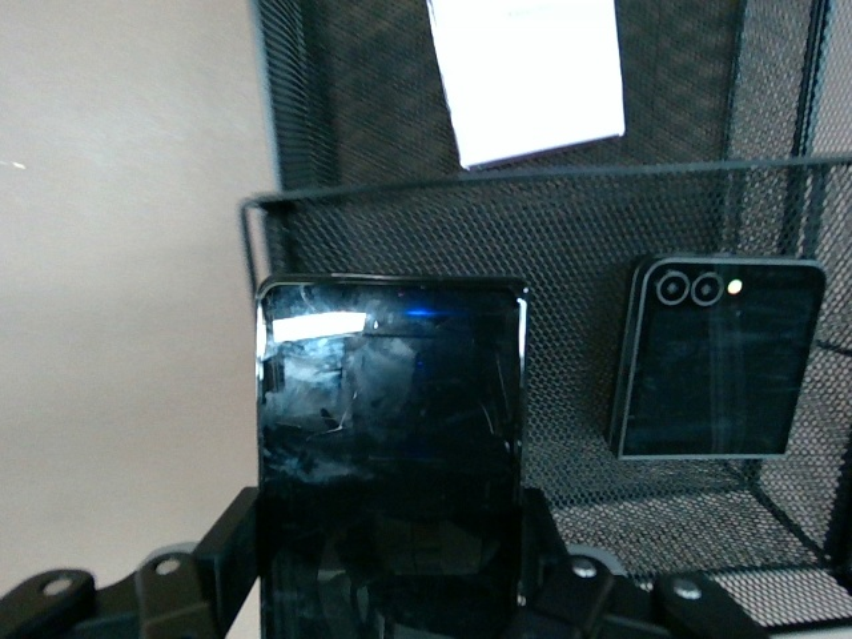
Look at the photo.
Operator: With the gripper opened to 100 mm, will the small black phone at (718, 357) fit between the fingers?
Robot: yes
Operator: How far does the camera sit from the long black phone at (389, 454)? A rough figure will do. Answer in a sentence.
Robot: Relative to the camera, the long black phone at (389, 454) sits at a depth of 140 mm.
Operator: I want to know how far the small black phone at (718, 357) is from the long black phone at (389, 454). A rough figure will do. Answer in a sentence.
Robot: Measured point to point, the small black phone at (718, 357) and the long black phone at (389, 454) are 138 mm apart.
